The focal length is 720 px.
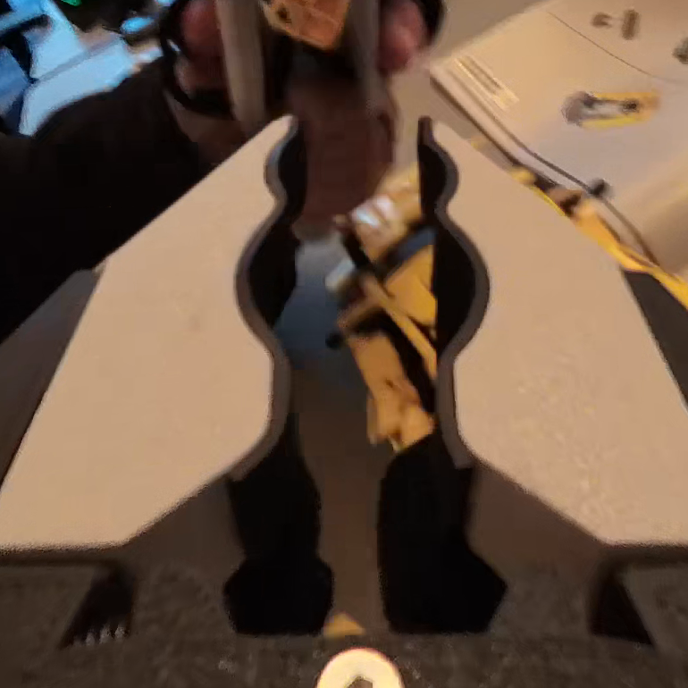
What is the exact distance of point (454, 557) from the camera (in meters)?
0.270

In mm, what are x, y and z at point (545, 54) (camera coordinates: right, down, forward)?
(130, -190, 430)

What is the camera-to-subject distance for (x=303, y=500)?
0.319 meters

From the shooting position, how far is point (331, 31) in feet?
0.497

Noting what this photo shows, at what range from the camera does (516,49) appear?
0.444 meters

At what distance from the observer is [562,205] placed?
0.293m

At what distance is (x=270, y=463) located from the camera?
7.5 centimetres

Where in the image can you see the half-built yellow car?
(392, 328)

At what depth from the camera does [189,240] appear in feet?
0.329

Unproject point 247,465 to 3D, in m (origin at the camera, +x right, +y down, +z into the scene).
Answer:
(-0.009, 0.010, 0.074)

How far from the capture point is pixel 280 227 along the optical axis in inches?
4.02
